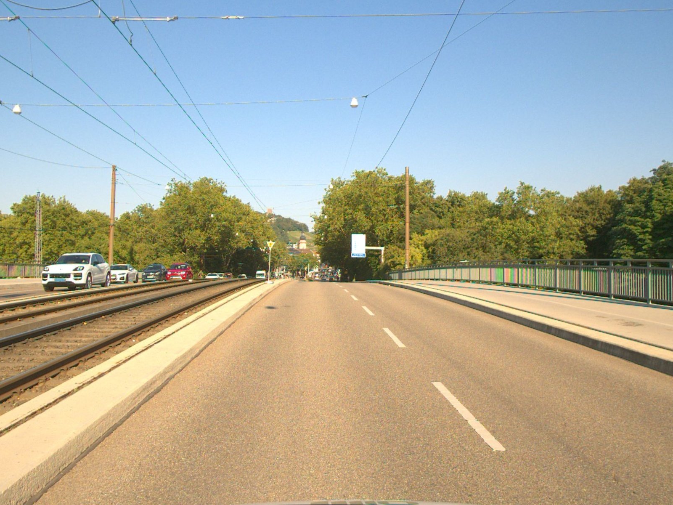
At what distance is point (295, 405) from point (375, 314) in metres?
10.1

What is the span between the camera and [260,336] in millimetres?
12022

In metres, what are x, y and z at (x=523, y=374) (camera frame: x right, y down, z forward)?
(2.40, 1.50, 8.78)

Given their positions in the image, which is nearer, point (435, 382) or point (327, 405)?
point (327, 405)

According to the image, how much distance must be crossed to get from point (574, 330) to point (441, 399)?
637cm

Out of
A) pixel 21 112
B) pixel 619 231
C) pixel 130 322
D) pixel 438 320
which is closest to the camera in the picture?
pixel 130 322

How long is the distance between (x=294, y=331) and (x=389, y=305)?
295 inches

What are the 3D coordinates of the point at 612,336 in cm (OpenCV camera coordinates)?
(470, 136, 1164)

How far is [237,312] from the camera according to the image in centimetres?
1533

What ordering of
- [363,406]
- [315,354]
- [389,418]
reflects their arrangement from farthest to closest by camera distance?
[315,354] > [363,406] > [389,418]

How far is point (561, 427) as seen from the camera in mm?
6090

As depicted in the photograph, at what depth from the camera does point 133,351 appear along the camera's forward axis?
9120mm

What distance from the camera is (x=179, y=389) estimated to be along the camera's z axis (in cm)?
752

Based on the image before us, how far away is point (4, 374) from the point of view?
8287 millimetres

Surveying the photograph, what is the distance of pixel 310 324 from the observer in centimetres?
1431

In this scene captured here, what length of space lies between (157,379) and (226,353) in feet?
9.21

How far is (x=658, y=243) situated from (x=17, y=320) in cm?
5805

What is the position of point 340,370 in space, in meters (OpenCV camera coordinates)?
(0.05, 1.46, 8.88)

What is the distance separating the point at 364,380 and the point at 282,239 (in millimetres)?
25126

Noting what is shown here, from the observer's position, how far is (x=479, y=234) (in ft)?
255

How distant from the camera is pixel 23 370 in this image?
8.48m

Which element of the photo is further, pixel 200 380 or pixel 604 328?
pixel 604 328

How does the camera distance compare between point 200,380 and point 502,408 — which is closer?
point 502,408
